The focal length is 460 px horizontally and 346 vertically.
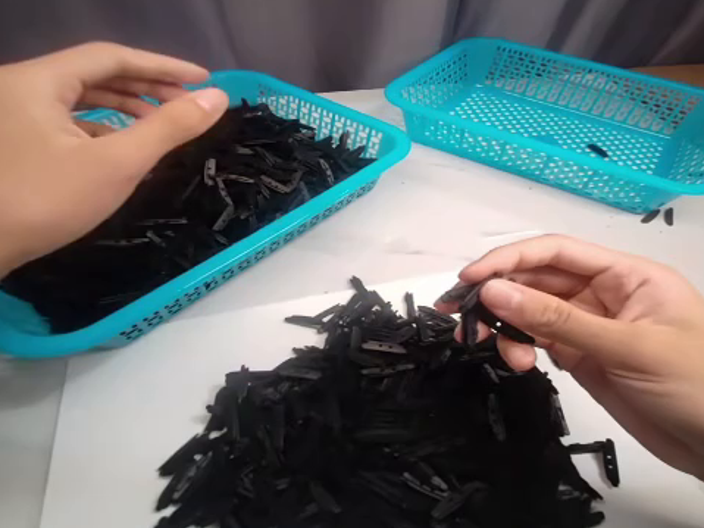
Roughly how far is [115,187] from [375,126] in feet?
0.703

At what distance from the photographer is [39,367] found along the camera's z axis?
0.287m

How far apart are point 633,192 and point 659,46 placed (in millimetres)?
347

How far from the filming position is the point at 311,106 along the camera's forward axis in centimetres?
36.7

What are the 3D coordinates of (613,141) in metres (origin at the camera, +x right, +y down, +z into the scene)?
(0.259, -0.160, 0.409)

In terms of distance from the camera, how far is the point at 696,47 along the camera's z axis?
1.625 ft

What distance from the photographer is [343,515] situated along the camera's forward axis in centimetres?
21.5

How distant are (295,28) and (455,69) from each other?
6.71 inches

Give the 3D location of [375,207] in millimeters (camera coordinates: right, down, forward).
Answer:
(20, -61, 361)

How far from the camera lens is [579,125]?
0.425 metres

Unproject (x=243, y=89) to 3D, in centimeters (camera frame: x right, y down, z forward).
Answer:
(-9.3, -20.3, 39.1)

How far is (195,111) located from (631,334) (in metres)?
0.197

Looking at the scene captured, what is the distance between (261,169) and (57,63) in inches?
5.81

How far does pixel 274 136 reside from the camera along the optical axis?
1.158 feet

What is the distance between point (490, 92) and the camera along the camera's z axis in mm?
465

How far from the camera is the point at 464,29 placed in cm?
41.2

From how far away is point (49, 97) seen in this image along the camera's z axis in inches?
6.45
